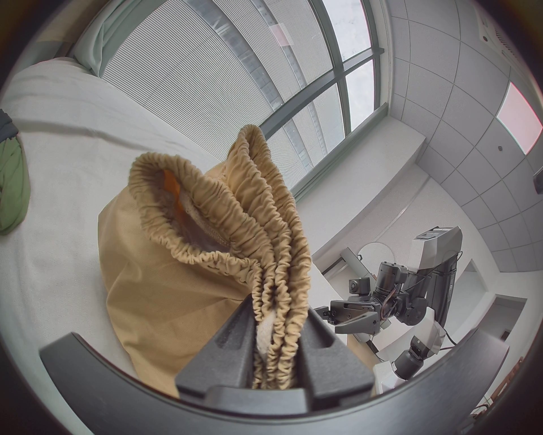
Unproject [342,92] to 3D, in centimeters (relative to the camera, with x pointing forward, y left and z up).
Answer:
(135.2, -87.7, 154.5)

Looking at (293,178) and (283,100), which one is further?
(293,178)

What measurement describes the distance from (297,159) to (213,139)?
1065 millimetres

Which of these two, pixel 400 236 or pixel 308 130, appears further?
pixel 400 236

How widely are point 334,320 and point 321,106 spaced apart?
1906mm

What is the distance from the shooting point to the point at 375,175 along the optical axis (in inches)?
69.06

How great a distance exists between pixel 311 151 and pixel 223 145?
3.768ft

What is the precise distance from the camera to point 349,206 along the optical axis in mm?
1858

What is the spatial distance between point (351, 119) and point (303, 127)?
3.409 feet

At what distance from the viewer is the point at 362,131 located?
1815 millimetres

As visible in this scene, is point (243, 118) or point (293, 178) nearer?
point (243, 118)

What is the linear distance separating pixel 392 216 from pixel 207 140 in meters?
2.920

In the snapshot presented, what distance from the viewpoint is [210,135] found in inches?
41.59

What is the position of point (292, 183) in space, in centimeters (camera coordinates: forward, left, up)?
(205.0, -29.4, 48.4)

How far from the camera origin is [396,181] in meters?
1.935

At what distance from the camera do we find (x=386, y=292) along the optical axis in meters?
0.218

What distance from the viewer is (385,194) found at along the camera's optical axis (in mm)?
2035

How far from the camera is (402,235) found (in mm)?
1999

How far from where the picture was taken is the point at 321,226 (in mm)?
1973

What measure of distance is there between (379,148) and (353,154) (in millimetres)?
444

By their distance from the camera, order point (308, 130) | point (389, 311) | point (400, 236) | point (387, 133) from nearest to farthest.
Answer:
1. point (389, 311)
2. point (308, 130)
3. point (387, 133)
4. point (400, 236)

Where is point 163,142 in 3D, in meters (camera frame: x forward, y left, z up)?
(0.477, 0.447, 0.313)

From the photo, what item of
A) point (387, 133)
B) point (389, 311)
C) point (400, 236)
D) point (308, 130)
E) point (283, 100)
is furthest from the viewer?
point (400, 236)
